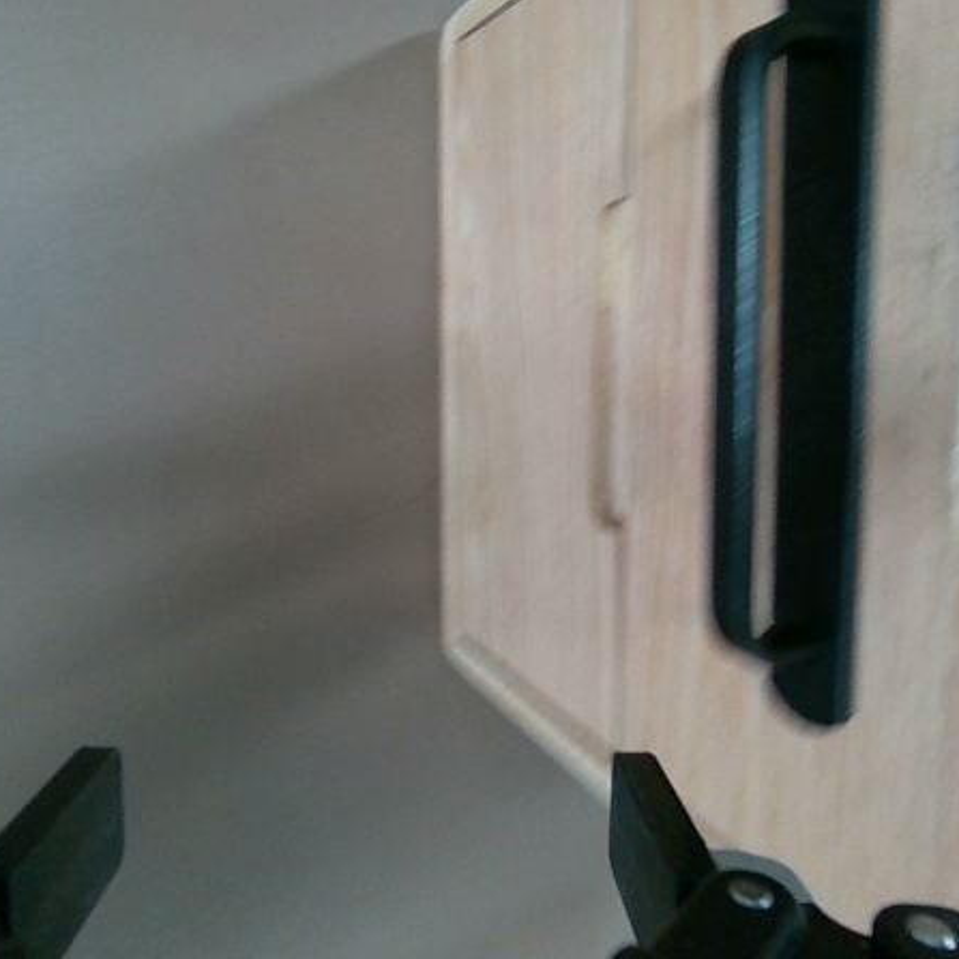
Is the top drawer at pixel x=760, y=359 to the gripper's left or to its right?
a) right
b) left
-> a) right
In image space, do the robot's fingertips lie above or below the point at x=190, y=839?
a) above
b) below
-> a) above
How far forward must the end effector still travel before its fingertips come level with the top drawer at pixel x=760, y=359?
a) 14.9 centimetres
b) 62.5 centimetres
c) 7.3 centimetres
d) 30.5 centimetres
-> c) 7.3 centimetres
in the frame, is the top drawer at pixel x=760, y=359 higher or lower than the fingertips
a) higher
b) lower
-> a) higher
